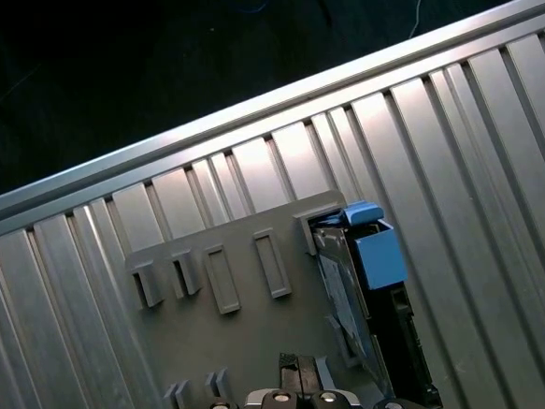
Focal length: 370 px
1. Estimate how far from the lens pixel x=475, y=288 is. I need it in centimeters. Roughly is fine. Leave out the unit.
33
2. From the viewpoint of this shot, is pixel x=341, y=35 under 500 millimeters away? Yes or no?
no
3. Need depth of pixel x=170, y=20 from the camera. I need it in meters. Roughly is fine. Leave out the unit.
1.20
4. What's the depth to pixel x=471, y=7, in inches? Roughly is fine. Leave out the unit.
47
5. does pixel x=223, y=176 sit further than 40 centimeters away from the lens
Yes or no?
no
